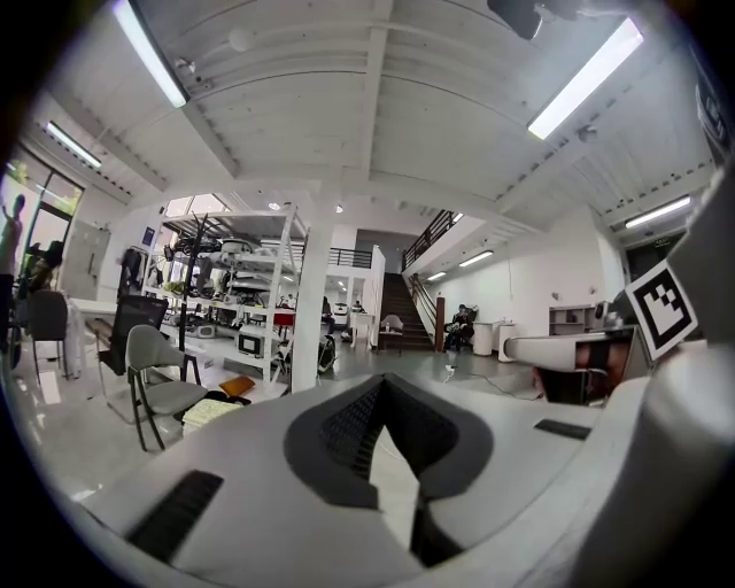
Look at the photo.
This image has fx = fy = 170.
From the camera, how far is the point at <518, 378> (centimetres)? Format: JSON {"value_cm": 180}
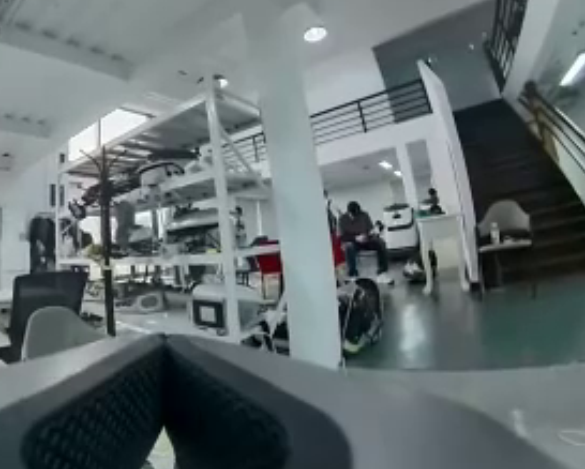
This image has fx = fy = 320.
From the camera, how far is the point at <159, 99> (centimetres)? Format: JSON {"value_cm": 547}
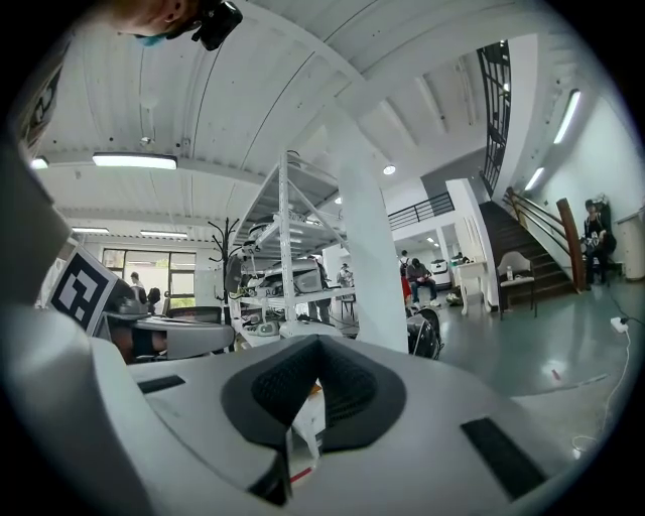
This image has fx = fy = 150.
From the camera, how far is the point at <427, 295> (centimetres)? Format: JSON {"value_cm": 261}
